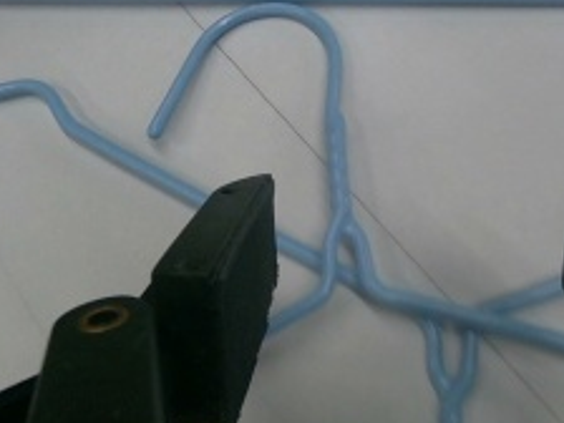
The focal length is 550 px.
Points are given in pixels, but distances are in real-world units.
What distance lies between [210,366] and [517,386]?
0.093 meters

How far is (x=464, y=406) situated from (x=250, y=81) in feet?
0.374

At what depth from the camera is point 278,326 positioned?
152 millimetres

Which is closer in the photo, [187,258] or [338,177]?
[187,258]

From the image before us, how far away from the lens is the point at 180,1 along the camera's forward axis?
0.190 m

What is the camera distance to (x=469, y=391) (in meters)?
0.135

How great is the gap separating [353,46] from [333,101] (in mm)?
21

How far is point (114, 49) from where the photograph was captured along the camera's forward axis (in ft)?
0.627

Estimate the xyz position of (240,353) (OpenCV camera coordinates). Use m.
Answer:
(-0.005, 0.020, 0.080)

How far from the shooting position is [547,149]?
0.480ft

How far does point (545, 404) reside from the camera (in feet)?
0.425

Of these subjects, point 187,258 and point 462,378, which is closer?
point 187,258

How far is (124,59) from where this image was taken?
0.189 meters

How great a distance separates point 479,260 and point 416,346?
0.094 ft

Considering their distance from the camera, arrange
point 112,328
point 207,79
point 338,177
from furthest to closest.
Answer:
point 207,79, point 338,177, point 112,328

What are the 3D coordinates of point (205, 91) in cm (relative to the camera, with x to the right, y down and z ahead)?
(-2.4, -3.8, 17.9)

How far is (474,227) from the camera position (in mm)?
146

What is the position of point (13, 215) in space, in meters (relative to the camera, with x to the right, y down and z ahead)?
(-0.080, 0.001, 0.182)

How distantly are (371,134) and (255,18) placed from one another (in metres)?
0.058

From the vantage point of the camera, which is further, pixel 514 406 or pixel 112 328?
pixel 514 406

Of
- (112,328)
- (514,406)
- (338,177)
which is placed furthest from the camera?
(338,177)

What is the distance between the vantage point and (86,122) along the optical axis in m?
0.186

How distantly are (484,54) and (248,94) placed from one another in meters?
0.075
